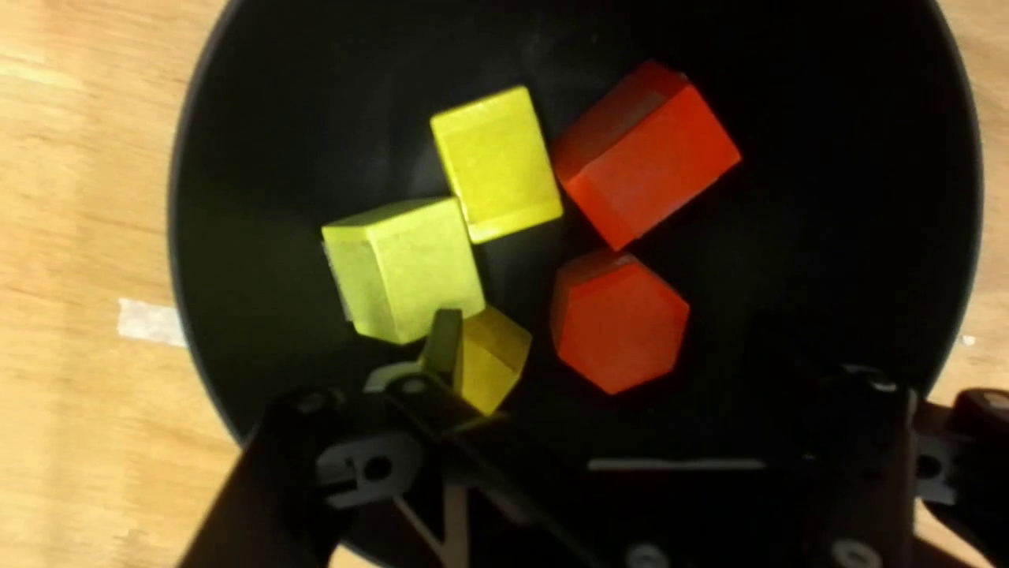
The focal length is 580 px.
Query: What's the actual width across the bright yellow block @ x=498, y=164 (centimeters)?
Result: 2.9 centimetres wide.
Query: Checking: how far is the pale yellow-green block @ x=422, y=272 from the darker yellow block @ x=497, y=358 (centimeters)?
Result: Approximately 3.3 centimetres.
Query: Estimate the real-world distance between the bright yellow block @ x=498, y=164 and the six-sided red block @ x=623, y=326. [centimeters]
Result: Around 5.9 centimetres.
